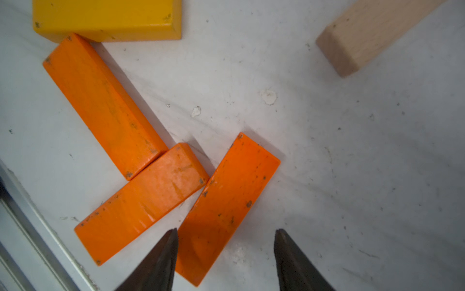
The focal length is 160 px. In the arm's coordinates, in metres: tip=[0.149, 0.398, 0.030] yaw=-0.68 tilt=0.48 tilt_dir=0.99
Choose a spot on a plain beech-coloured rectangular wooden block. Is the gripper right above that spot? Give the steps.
Plain beech-coloured rectangular wooden block: pixel (373, 22)
Where the gripper would land: (226, 238)
Error right in the picture ~ 0.077 m
Error up in the picture ~ 0.110 m
Picture right, in the arm's axes = (cos(yaw), sin(yaw)) = (cos(-0.68), sin(-0.68)) = (0.778, -0.629)
Picture up, in the arm's axes = (-sin(yaw), cos(yaw)) = (0.629, 0.778)
Move = error right * picture right + error up * picture up = 0.077 * (0.778, -0.629) + 0.110 * (0.629, 0.778) = (0.129, 0.037) m
Goal = tip + move = (0.149, 0.398) + (0.129, 0.037) = (0.278, 0.435) m
Distance to move = sqrt(0.129**2 + 0.037**2) = 0.134 m
Lined up (within 0.02 m)? 0.134 >= 0.02, so no
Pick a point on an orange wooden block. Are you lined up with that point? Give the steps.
Orange wooden block: pixel (175, 176)
Where the gripper would land: (226, 238)
Error right in the picture ~ -0.030 m
Error up in the picture ~ 0.034 m
Picture right, in the arm's axes = (cos(yaw), sin(yaw)) = (cos(-0.68), sin(-0.68)) = (0.778, -0.629)
Picture up, in the arm's axes = (-sin(yaw), cos(yaw)) = (0.629, 0.778)
Move = error right * picture right + error up * picture up = -0.030 * (0.778, -0.629) + 0.034 * (0.629, 0.778) = (-0.002, 0.045) m
Goal = tip + move = (0.149, 0.398) + (-0.002, 0.045) = (0.147, 0.443) m
Distance to move = sqrt((-0.002)**2 + 0.045**2) = 0.045 m
Lined up (within 0.02 m)? 0.045 >= 0.02, so no
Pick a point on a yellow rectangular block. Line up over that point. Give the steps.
Yellow rectangular block: pixel (104, 20)
Where the gripper would land: (226, 238)
Error right in the picture ~ -0.072 m
Error up in the picture ~ 0.119 m
Picture right, in the arm's axes = (cos(yaw), sin(yaw)) = (cos(-0.68), sin(-0.68)) = (0.778, -0.629)
Picture up, in the arm's axes = (-sin(yaw), cos(yaw)) = (0.629, 0.778)
Move = error right * picture right + error up * picture up = -0.072 * (0.778, -0.629) + 0.119 * (0.629, 0.778) = (0.019, 0.138) m
Goal = tip + move = (0.149, 0.398) + (0.019, 0.138) = (0.168, 0.536) m
Distance to move = sqrt(0.019**2 + 0.138**2) = 0.139 m
Lined up before the move (within 0.02 m)? 0.139 >= 0.02, so no
